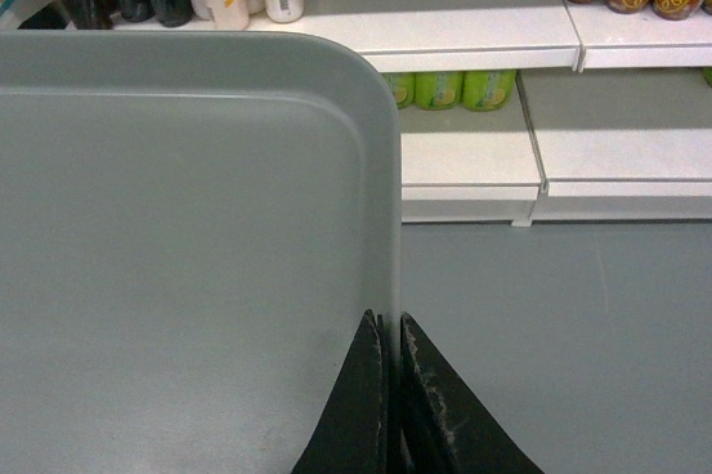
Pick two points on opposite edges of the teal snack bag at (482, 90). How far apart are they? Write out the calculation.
True size ~ 9.7 cm
Opposite edges: (464, 90), (511, 90)
Size in the image = 511 - 464 = 47 px
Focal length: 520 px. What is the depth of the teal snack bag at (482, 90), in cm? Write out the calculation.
Distance = focal length * true size / size in the image = 520 * 9.7 / 47 = 107.3 cm
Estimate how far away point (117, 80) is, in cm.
15.4
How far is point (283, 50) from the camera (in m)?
0.143
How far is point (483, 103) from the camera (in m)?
1.079
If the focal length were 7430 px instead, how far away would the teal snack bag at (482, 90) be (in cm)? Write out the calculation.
Distance = focal length * true size / size in the image = 7430 * 9.7 / 47 = 1533.4 cm
